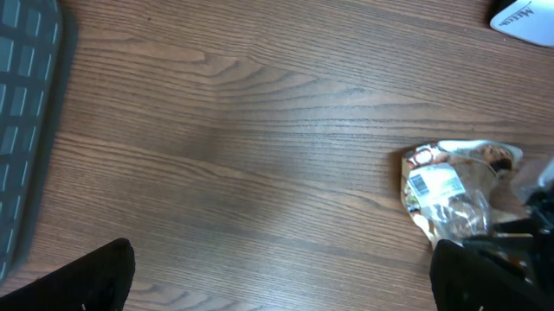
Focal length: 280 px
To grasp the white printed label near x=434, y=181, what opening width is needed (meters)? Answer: 0.053 m
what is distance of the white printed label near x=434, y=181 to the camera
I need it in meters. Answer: 0.303 m
